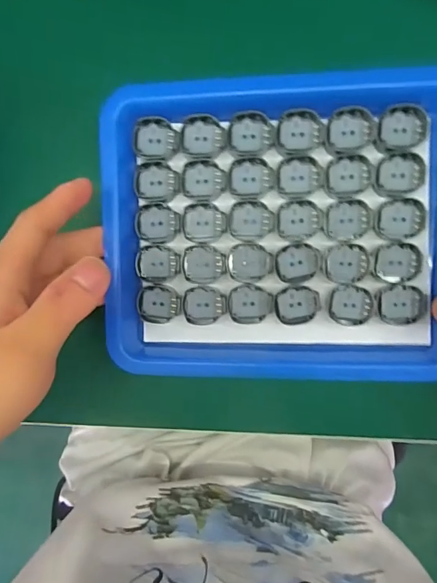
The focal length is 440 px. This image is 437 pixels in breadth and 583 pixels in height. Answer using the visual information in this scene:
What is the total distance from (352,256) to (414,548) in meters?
1.143

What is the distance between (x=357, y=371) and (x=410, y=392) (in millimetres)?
84

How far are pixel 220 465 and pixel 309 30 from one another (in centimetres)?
40.5

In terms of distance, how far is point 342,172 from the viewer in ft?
0.897

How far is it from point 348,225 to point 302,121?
0.069 meters

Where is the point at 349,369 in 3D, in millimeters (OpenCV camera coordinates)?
(88, 53, 297)

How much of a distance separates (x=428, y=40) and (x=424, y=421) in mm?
311

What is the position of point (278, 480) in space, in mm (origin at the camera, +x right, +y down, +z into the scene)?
(49, 155, 350)

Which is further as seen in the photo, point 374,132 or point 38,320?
point 374,132

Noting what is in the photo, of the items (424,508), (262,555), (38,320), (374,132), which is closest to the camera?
(38,320)

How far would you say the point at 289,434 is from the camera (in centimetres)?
39.0

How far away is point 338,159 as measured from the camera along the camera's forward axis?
27.3 centimetres

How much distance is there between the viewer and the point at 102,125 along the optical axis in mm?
271

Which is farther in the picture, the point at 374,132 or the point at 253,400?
the point at 253,400

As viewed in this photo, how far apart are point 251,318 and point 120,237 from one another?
0.097m

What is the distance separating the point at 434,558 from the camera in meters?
1.059

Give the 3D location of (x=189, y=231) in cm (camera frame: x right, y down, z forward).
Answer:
(-1.9, -3.8, 28.5)

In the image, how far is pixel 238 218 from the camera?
280mm

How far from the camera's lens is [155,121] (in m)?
0.283

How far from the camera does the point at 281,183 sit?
277 mm

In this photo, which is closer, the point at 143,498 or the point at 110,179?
the point at 110,179

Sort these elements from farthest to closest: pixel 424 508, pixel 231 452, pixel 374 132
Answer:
pixel 424 508, pixel 231 452, pixel 374 132

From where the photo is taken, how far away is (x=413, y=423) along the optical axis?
346 mm
